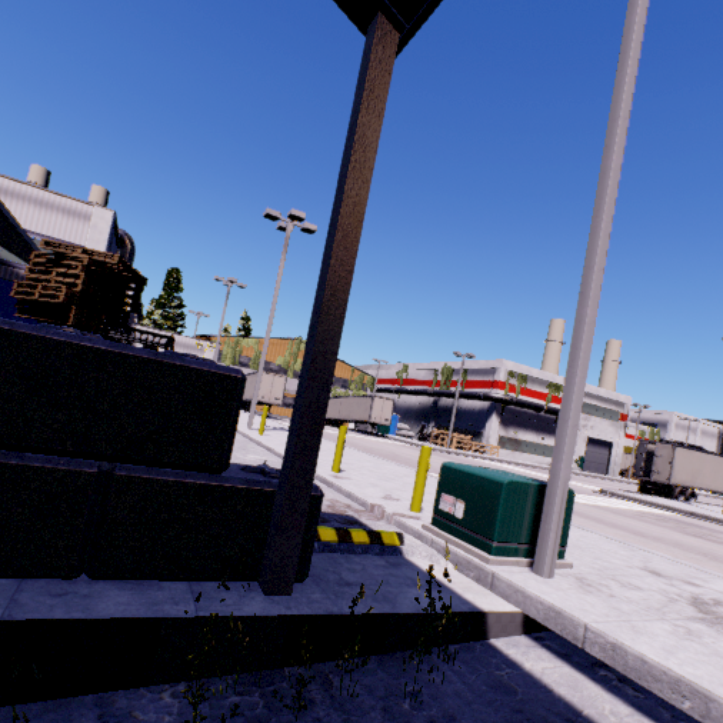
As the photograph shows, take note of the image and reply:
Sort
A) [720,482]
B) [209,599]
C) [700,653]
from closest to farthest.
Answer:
[209,599], [700,653], [720,482]

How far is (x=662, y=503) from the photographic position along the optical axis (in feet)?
76.1

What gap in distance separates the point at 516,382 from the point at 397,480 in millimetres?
44432

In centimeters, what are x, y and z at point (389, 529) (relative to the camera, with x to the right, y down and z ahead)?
(44, 267, 701)

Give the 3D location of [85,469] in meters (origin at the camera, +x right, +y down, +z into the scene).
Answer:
(-2.24, 0.89, 3.62)

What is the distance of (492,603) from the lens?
191 inches

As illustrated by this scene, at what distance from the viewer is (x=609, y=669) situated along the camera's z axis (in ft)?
14.2

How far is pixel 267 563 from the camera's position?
4.07m

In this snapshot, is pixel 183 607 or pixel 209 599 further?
pixel 209 599

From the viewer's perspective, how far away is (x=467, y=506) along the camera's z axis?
6200 millimetres

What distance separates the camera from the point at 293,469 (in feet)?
13.5

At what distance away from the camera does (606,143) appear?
6201 mm

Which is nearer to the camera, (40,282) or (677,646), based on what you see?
(677,646)

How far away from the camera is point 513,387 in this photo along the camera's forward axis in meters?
53.0

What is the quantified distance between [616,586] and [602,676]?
177cm

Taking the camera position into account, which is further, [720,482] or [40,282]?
[720,482]

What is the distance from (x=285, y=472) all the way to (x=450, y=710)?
234 centimetres

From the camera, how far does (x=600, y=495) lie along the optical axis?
2509cm

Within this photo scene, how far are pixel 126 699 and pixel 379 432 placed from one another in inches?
2039

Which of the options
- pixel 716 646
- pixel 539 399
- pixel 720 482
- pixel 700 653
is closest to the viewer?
pixel 700 653

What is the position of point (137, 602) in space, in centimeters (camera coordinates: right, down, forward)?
(-174, 189, 341)

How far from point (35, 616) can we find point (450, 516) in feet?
16.4

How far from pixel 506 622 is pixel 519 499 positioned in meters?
1.57
